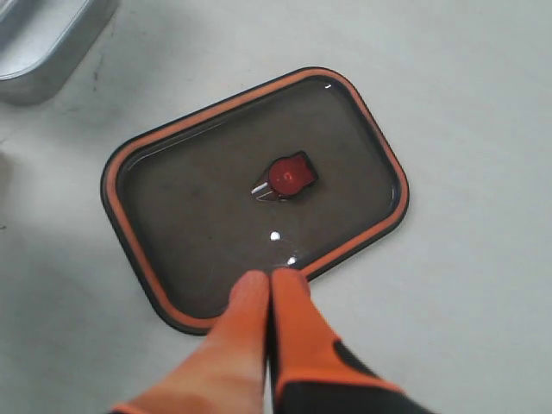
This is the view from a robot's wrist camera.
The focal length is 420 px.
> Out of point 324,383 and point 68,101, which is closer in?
point 324,383
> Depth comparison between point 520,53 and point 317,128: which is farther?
point 520,53
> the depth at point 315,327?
approx. 0.086m
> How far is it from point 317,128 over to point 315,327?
approx. 0.281m
